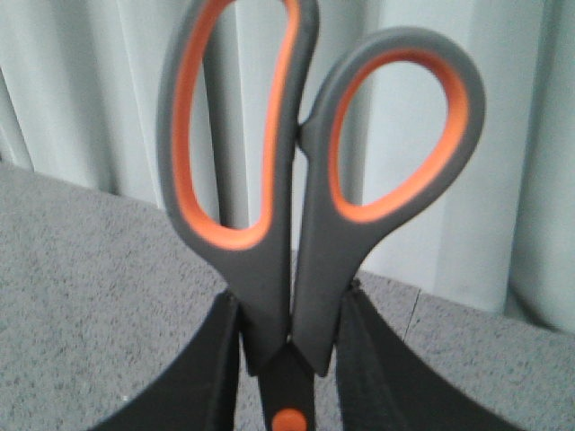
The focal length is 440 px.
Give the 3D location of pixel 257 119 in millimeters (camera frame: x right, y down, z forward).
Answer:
(-30, -77, 391)

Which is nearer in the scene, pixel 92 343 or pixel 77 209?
pixel 92 343

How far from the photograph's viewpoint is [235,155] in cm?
45.8

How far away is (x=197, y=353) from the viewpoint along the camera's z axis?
0.274 ft

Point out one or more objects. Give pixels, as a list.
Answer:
- scissors [296,179]

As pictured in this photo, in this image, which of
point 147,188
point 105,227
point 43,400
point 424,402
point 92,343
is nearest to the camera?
point 424,402

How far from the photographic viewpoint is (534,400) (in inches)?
11.86

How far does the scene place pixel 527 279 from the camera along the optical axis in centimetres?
40.1

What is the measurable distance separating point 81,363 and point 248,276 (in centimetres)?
25.8

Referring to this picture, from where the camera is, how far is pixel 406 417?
6.1 cm

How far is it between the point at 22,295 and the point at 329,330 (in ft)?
1.120

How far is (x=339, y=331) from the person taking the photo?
0.105 meters

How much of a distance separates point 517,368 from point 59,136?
512 millimetres

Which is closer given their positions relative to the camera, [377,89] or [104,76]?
[377,89]

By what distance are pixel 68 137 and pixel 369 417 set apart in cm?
52.4

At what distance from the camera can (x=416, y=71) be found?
12.55 inches

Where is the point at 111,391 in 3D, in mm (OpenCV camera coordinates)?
(-119, 123, 294)

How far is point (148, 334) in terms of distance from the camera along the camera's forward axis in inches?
13.25
